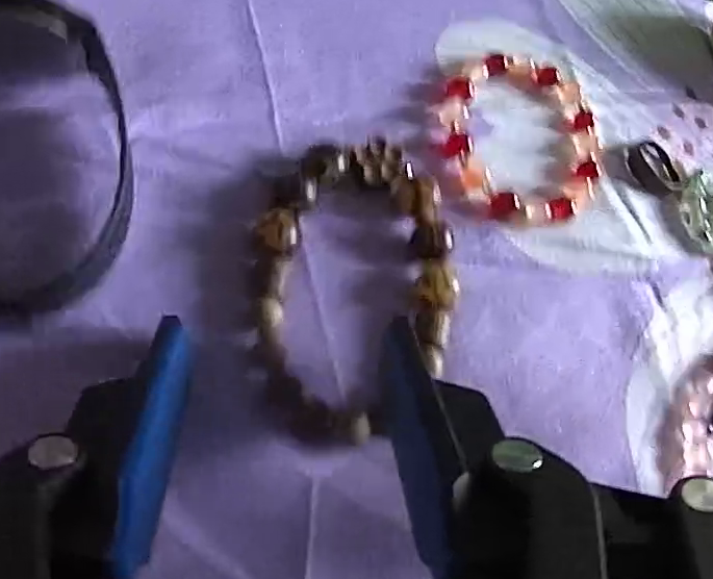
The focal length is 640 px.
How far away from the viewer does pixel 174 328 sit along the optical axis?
11.5 cm

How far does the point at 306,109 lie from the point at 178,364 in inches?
3.15

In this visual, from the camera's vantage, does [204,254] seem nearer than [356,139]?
Yes

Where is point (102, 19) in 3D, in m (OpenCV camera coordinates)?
(-0.068, -0.071, 0.151)

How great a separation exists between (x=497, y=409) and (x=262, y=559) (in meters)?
0.06

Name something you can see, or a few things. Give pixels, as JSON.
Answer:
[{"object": "brown bead bracelet", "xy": [353, 258]}]

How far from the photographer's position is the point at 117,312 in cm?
12.7

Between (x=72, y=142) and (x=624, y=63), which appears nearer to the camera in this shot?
(x=72, y=142)

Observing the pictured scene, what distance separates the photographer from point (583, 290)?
0.547ft

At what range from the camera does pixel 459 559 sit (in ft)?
0.24

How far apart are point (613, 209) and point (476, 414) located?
0.11 metres

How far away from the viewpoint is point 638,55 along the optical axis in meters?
0.22

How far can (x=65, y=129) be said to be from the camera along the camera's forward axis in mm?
136

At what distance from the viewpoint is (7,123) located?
0.432ft

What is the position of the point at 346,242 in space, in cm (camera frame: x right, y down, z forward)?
(-0.2, -1.1, 15.0)

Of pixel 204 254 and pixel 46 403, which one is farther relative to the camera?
pixel 204 254

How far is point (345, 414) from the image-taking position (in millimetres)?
132

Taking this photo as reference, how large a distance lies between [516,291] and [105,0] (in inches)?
5.33
